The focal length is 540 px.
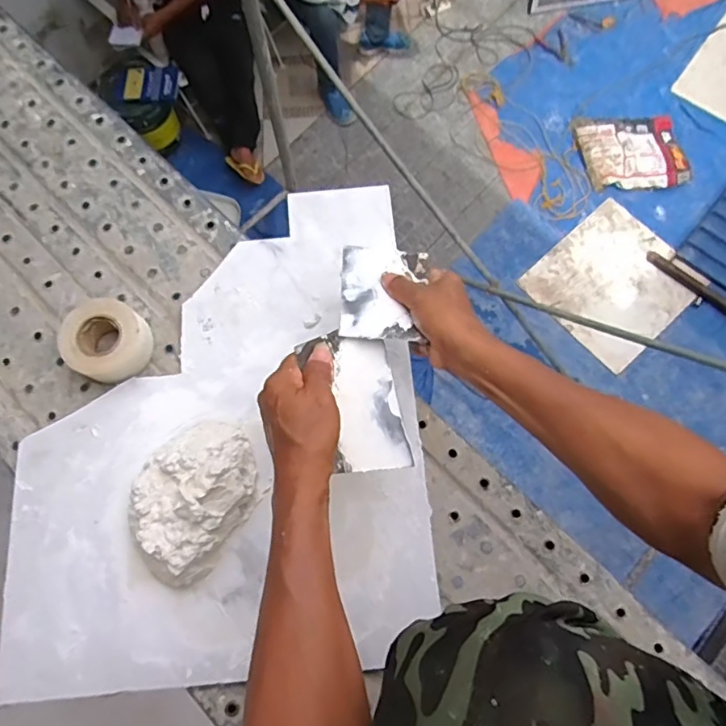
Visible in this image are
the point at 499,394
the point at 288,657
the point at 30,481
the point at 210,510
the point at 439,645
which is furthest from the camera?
the point at 30,481

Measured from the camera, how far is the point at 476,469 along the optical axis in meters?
0.684

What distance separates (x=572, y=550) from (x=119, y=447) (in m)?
0.580

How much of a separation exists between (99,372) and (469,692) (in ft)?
2.007

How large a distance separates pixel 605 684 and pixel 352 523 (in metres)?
0.421

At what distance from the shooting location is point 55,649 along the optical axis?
62.6 centimetres

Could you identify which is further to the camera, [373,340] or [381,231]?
[381,231]

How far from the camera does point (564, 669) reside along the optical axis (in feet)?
0.808

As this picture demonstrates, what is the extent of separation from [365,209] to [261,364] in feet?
0.901

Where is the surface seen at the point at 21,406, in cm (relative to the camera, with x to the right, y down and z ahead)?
(-46.1, 5.9, 73.1)

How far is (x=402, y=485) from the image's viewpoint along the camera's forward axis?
2.154 ft

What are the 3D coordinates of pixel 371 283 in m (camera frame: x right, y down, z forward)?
(0.009, -0.088, 0.600)

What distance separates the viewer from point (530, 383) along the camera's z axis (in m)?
0.493

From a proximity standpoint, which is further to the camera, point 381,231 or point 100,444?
point 381,231

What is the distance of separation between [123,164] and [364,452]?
0.644 metres

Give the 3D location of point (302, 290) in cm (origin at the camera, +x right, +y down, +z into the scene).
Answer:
(-8.3, -10.0, 75.0)

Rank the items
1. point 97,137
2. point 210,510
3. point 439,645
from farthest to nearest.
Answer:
1. point 97,137
2. point 210,510
3. point 439,645

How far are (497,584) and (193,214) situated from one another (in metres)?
0.671

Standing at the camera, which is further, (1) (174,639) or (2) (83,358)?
(2) (83,358)

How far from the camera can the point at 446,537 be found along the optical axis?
2.160 feet

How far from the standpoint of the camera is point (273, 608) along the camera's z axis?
38.6cm

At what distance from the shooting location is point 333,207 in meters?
0.789

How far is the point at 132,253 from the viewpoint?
796mm
